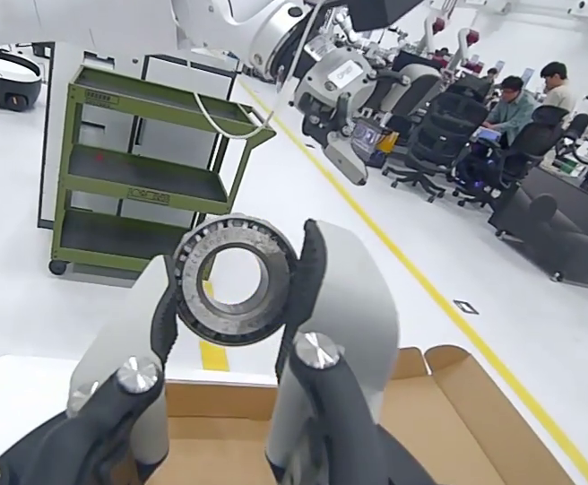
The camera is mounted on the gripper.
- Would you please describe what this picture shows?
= A robot gripper holds a round metal bearing above a cardboard box in a bright workspace, with a shelved trolley, another robot arm and people seated in the background.
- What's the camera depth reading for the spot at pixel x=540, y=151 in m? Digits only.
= 3.49
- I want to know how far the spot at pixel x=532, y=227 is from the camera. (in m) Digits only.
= 3.08
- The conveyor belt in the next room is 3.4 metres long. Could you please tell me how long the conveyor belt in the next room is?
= The conveyor belt in the next room is 3.4 metres long.
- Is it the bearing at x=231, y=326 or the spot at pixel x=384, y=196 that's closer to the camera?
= bearing at x=231, y=326
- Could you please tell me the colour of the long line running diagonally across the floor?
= Yellow
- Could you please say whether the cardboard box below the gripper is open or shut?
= Open
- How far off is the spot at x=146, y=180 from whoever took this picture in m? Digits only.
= 1.51
